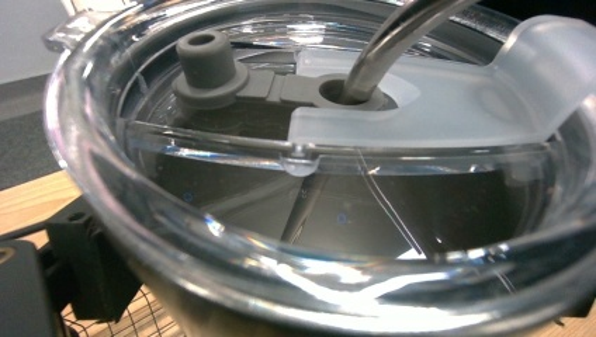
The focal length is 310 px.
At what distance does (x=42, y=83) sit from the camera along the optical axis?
133.5 centimetres

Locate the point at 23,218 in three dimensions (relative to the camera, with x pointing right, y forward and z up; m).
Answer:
(-0.234, 0.258, -0.043)

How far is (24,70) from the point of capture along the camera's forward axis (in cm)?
125.0

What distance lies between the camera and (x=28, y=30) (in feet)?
3.879

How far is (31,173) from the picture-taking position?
1.013 metres

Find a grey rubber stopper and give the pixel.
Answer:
[205, 66]

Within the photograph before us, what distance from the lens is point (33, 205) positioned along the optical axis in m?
0.266

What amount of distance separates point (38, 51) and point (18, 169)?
54.4 centimetres

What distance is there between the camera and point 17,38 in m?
1.176

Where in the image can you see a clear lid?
(302, 174)

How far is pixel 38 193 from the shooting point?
10.83 inches

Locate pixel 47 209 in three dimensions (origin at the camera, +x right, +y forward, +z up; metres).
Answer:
(-0.218, 0.264, -0.037)

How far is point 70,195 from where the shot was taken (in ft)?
0.899

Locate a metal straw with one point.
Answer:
[392,42]

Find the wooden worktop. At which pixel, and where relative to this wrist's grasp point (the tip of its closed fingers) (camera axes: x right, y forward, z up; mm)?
(33, 201), offset (-246, 157, -23)
